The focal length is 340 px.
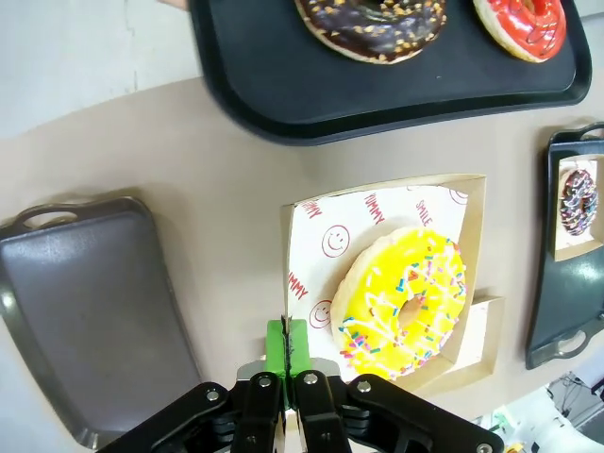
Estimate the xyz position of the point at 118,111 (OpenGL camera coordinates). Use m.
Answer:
(-0.188, 0.128, -0.312)

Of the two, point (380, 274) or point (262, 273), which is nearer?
point (380, 274)

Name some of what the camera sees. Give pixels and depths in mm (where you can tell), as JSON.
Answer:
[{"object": "black tray", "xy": [557, 311], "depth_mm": 452}, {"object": "held box", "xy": [474, 255], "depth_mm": 203}, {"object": "small dark tray", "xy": [283, 85]}]

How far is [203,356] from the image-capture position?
40.2 cm

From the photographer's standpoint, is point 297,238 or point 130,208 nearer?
point 297,238

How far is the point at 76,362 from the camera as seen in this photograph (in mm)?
385

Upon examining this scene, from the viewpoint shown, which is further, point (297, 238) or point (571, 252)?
point (571, 252)

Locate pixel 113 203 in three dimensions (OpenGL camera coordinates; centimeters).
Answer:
(-18.9, 3.1, -32.0)

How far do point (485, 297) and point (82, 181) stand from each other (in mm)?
529

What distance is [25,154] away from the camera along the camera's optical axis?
1.005 feet

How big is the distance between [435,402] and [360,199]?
470 mm

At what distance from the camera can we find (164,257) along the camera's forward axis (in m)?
0.362

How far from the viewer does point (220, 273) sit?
1.224 ft

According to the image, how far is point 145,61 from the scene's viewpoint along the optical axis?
0.303 metres

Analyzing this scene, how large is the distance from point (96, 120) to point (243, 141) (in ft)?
0.544

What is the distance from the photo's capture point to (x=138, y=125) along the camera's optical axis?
0.319 meters

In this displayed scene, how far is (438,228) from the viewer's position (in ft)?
0.621

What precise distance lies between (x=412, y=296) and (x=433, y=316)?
0.023 meters
